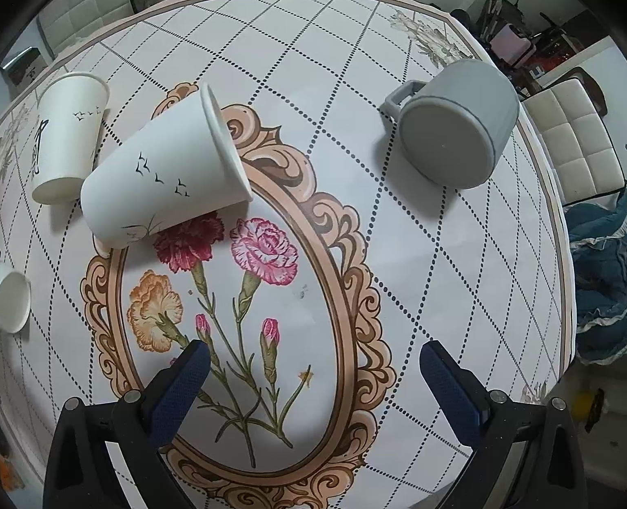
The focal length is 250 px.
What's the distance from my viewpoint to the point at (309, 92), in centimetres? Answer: 17.5cm
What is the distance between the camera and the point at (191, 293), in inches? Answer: 5.7in
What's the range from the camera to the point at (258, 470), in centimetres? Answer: 13.5cm
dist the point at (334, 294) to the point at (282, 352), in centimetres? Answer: 5.1cm
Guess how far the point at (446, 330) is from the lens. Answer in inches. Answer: 6.9in
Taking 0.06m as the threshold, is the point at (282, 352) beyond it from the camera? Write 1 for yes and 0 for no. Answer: 1
